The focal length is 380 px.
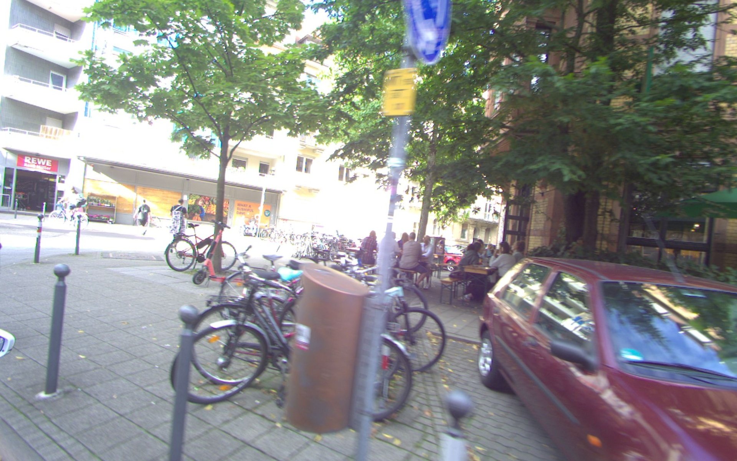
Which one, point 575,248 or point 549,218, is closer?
point 575,248

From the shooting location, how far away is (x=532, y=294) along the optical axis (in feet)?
12.3

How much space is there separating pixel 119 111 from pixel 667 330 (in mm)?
9255

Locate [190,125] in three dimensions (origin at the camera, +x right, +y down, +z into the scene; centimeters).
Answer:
(-409, -253, 861)

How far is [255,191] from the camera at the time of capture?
28.6 metres

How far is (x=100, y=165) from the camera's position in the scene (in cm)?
2304

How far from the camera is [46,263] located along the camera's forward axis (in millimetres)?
7552

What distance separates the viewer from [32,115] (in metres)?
22.4

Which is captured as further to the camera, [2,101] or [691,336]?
[2,101]

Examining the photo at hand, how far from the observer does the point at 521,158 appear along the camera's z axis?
16.1ft

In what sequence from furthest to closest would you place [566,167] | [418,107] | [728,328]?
[566,167] → [728,328] → [418,107]

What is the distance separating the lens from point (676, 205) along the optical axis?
7.35 meters

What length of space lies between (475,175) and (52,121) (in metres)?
28.2

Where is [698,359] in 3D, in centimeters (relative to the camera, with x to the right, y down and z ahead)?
(247, 86, 286)

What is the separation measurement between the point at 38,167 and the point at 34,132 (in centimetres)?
213

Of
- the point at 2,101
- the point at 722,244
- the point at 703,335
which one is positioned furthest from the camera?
the point at 2,101

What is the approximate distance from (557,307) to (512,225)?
9761mm

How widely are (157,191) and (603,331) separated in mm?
27322

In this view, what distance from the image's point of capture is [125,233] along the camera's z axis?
1793cm

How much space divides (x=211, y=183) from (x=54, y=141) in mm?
8713

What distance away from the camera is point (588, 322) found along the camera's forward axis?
9.79ft

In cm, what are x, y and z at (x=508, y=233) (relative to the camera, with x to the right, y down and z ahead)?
(418, -21, 1147)

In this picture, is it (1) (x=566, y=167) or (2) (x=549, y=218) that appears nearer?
(1) (x=566, y=167)
